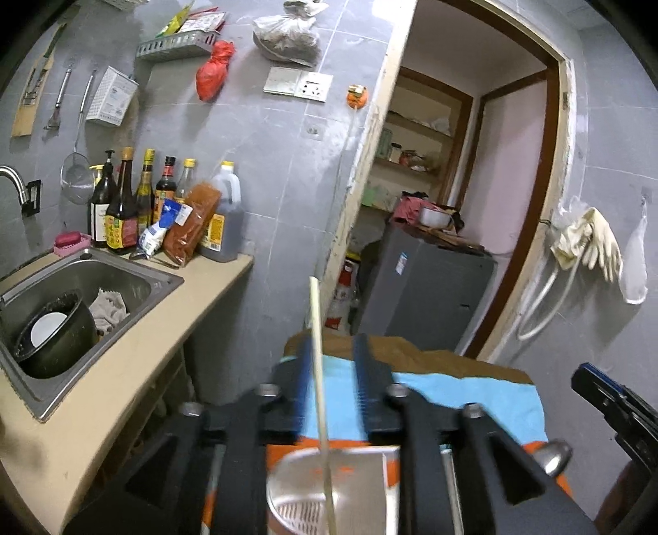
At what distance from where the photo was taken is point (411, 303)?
114.6 centimetres

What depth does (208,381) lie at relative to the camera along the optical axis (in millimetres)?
871

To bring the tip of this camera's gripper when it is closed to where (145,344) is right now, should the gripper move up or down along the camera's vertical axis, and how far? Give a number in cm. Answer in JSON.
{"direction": "down", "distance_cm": 6.1}

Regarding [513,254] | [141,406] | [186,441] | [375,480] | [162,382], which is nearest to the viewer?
[186,441]

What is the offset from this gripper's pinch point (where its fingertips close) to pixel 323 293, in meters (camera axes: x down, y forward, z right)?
(0.011, 0.617, -0.019)

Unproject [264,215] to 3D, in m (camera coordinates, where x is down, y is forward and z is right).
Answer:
(-0.170, 0.653, -0.179)

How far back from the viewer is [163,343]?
11.92 inches

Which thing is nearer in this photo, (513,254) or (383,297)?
(513,254)

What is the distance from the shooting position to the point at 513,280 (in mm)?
791

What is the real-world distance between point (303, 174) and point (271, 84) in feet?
0.901

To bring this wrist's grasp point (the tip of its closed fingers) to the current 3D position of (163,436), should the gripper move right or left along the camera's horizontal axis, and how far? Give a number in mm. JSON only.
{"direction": "left", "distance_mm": 51}

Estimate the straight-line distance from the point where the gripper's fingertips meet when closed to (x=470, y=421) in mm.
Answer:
83

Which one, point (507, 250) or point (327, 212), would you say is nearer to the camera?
point (327, 212)

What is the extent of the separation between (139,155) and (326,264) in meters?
0.712

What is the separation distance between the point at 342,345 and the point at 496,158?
1568 mm

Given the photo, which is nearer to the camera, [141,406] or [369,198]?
[141,406]

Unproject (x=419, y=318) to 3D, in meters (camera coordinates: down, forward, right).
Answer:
(0.200, 1.180, 0.438)

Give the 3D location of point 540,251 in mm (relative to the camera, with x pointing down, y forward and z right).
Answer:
(-95, 679, 760)

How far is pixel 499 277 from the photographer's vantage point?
1.084 metres

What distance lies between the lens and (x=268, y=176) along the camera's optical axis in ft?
2.020

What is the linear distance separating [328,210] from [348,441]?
1.802ft

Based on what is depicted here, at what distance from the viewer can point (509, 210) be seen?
1070 millimetres

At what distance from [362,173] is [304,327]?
0.486 m

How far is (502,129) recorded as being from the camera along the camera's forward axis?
3.716 ft

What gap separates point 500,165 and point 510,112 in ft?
1.296

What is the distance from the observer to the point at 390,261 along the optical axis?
130.3 cm

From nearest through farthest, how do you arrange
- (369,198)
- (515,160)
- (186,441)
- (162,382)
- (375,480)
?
(186,441) < (375,480) < (162,382) < (515,160) < (369,198)
